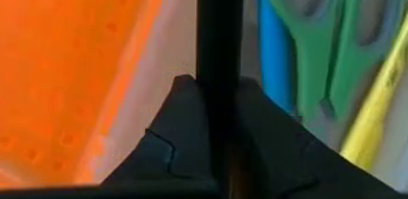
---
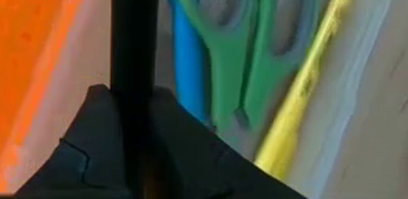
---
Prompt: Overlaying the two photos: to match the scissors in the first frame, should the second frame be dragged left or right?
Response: right

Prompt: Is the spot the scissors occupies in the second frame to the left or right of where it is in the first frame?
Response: left

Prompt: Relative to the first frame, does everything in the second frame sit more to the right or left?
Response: left

